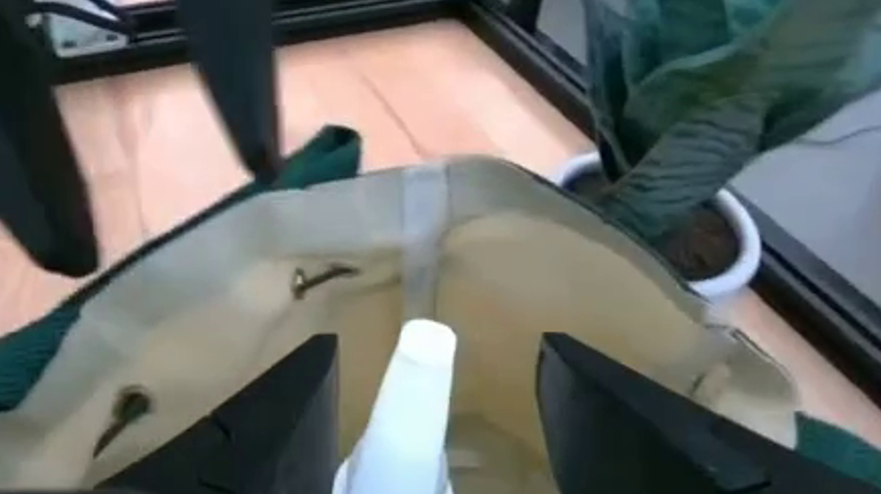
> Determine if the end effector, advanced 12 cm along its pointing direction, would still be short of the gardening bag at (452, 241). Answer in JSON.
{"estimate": false}
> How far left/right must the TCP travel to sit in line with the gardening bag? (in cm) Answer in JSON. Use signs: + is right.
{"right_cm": 1.3}
